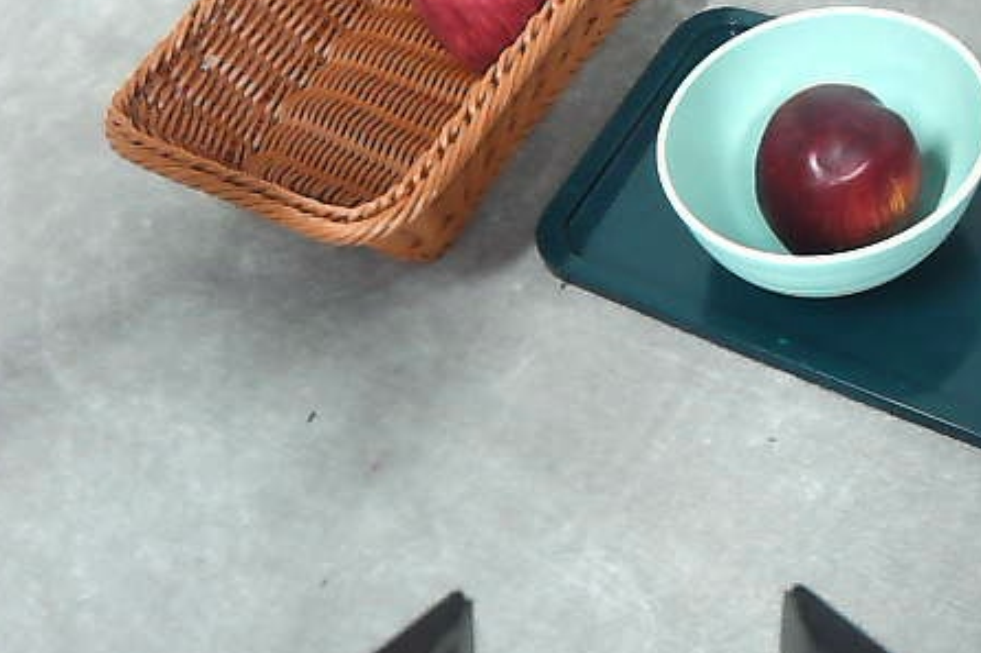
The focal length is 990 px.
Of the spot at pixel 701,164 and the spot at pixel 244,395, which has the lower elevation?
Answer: the spot at pixel 244,395
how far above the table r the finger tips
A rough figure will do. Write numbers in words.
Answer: twenty-two centimetres
